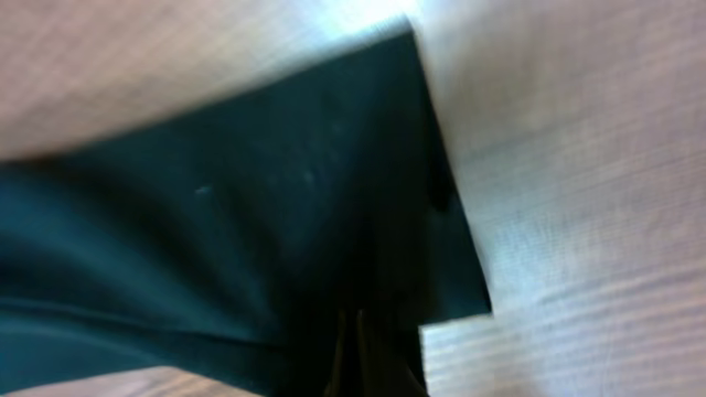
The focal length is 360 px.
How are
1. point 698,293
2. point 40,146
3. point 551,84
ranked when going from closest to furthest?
point 551,84 < point 698,293 < point 40,146

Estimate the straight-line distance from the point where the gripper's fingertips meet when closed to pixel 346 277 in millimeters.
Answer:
114

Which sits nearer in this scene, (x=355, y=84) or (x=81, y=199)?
(x=355, y=84)

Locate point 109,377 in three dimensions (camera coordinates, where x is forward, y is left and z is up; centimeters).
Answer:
(29.0, 19.6, -14.8)

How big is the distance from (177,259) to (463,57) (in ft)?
0.65

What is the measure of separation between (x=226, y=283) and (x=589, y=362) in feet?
0.73

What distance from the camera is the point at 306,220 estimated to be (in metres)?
0.20

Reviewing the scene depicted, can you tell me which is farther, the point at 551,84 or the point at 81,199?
the point at 81,199

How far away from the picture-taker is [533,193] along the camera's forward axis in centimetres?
17.0

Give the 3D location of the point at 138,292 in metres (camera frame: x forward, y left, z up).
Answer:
(0.240, 0.143, -0.065)

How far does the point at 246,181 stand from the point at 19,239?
0.17 m

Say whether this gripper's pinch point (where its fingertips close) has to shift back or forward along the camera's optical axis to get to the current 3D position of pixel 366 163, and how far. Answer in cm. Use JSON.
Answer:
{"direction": "forward", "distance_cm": 8.2}

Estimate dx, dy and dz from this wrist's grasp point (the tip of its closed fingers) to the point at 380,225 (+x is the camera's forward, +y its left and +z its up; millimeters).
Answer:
(96, -16, 20)

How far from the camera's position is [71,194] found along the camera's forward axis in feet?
0.71

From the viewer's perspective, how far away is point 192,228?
21.2 cm

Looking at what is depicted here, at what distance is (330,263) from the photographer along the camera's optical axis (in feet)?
0.68

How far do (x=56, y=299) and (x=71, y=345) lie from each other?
0.05 m

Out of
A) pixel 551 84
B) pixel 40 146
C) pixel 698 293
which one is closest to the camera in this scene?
pixel 551 84

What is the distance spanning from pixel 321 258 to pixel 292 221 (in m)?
0.03

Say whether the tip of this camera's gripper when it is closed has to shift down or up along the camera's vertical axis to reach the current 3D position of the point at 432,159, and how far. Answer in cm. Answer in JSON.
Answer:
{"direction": "up", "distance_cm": 5.3}

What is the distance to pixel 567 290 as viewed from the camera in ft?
0.62

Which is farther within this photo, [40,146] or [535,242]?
[40,146]

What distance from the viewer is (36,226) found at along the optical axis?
0.23 metres

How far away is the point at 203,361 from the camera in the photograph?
259mm

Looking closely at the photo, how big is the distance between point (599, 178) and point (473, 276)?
7.7 cm

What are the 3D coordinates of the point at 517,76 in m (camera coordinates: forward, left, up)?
(0.150, -0.071, 0.051)

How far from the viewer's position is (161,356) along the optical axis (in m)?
0.26
